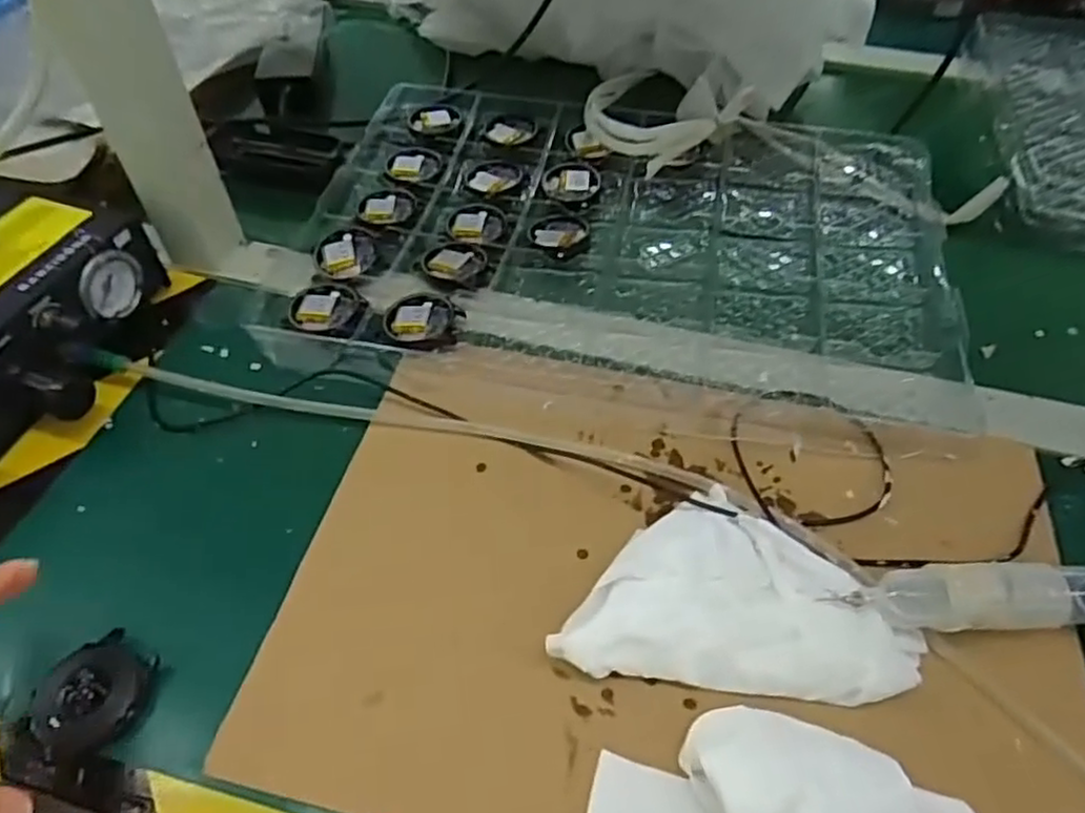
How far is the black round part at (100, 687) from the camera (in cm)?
32.3
